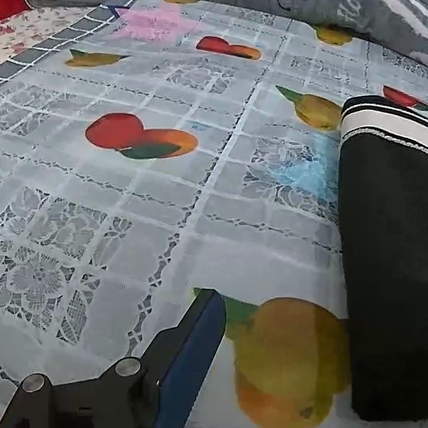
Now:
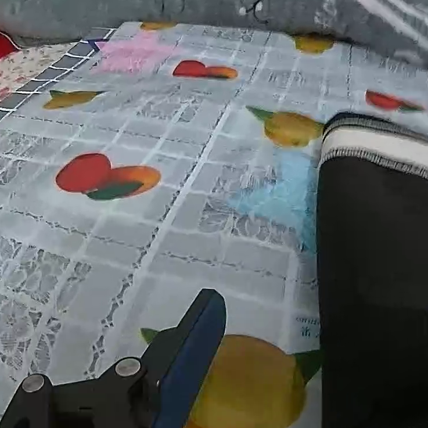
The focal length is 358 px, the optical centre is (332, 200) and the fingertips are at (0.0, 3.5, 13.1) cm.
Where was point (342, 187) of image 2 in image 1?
[361, 165]
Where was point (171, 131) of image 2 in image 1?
[203, 100]
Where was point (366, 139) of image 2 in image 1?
[378, 119]
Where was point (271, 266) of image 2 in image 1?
[316, 236]
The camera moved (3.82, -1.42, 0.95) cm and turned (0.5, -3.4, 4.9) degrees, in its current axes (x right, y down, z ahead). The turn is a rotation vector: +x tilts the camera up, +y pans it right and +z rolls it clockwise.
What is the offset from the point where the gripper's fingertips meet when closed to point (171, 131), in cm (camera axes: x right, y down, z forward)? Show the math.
Same point in image 1: (203, 100)
Lens distortion: too large to triangulate
Depth ≈ 27.6 cm
Right of the camera ≈ -13.6 cm
Down from the camera ≈ -5.8 cm
Offset = (right, down, depth) − fingertips = (-13.6, -5.8, 27.6) − (0.0, 3.5, 13.1) = (-13.6, -9.3, 14.5) cm
Would closing now pinch that exact spot? no
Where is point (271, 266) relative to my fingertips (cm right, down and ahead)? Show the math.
Same point in image 1: (316, 236)
Lens distortion: small
Corrected for the turn = (316, 236) rotated by (-0.5, 3.4, -4.9) degrees = (340, 239)
Parallax in x = 340 − 271 = 69 px
Pixels from centre = 340 − 332 = 8 px
Depth = (focal length × move right − pixels from centre × move ahead) ÷ parallax = (358 × 3.82 − 8 × 0.95) ÷ 69 = (1367.56 − 7.6) ÷ 69 = 1359.96 ÷ 69 = 19.7 cm
Right of the camera = (x − centre x) × depth ÷ focal length = (271 − 332) × 19.7 ÷ 358 = -3.4 cm
Down from the camera = (y − centre y) × depth ÷ focal length = (266 − 200) × 19.7 ÷ 358 = 3.6 cm
Offset = (right, down, depth) − fingertips = (-3.4, 3.6, 19.7) − (0.0, 3.5, 13.1) = (-3.4, 0.1, 6.6) cm
Would closing now pinch that exact spot? no
